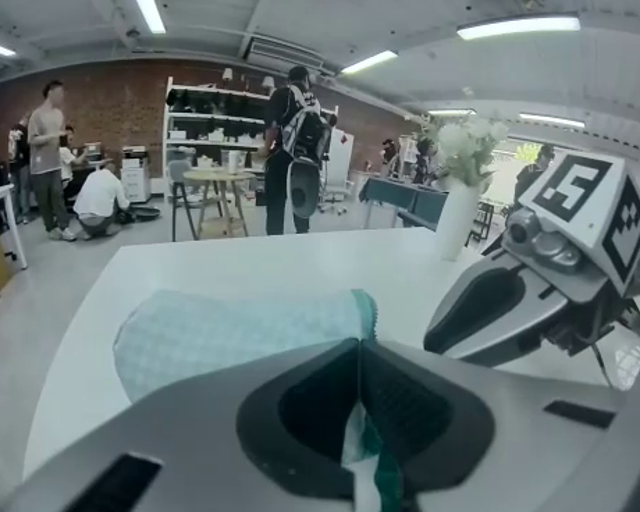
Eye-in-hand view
1. Of the spot at 209,228 and the spot at 223,82, which lies nearer to the camera?
spot at 209,228
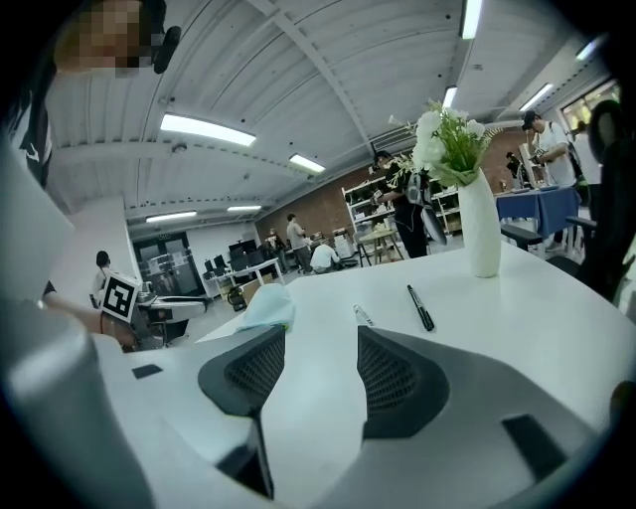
2. Of the spot at 224,315 and the spot at 432,156, which lies nearer to the camera?
spot at 432,156
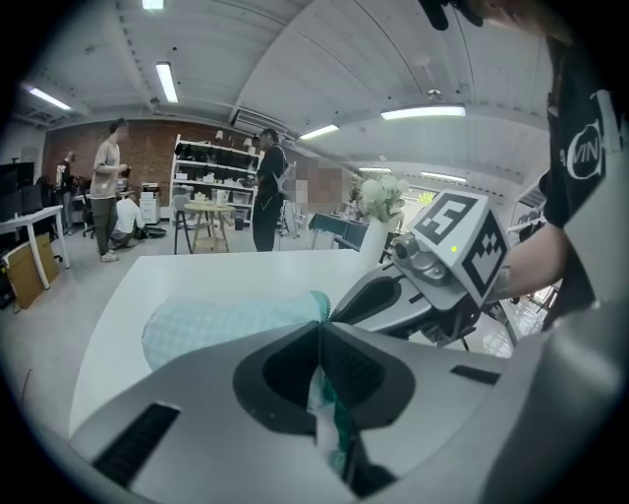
3. Of the spot at 236,229 and the spot at 414,127, which lies nearer to the camera?
spot at 414,127
